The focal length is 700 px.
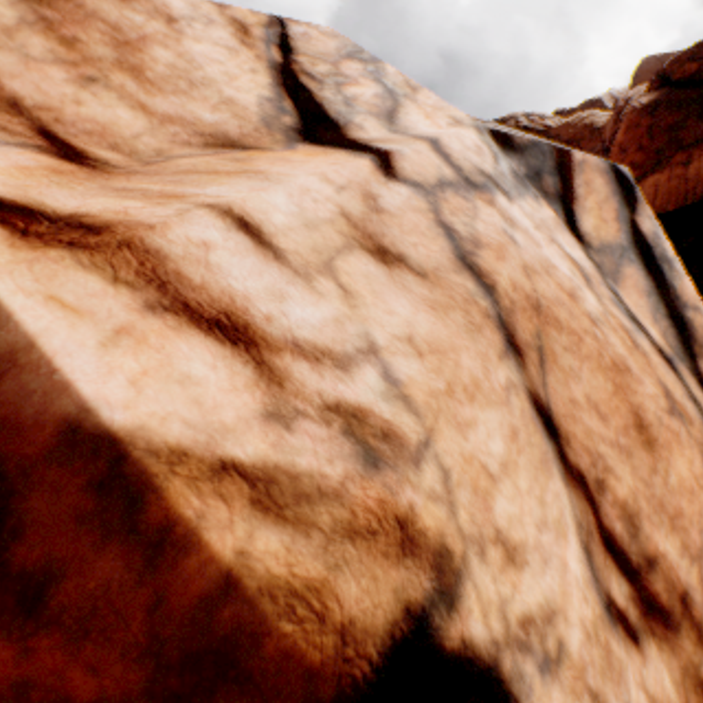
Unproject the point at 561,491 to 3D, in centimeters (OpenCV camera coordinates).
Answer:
(97, 65, 347)

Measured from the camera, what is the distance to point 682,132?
34.3 meters

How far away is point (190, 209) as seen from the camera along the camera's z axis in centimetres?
261

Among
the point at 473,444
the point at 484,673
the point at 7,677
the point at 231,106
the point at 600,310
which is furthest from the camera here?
the point at 600,310

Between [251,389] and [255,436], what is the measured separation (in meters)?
0.17

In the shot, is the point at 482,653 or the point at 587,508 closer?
the point at 482,653

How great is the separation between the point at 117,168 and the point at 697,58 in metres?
38.1

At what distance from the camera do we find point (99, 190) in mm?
2805

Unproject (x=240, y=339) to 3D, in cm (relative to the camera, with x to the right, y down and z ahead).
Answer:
(-37, -4, 229)

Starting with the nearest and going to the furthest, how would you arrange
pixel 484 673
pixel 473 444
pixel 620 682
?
1. pixel 484 673
2. pixel 473 444
3. pixel 620 682

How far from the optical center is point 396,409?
2575 mm

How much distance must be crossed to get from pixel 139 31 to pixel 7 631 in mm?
3671

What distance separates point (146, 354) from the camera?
1989mm

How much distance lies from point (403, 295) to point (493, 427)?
0.69m

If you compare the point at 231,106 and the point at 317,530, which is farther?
the point at 231,106

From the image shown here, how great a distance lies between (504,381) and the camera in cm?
341

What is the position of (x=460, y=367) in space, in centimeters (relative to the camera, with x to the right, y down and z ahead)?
(45, 6, 307)

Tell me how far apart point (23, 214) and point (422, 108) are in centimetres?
390

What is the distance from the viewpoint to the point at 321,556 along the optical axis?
1.93 metres

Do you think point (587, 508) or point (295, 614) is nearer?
point (295, 614)

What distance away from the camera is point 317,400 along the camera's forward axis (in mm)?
2332

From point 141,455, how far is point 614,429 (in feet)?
10.9

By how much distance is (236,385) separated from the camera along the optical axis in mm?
2141
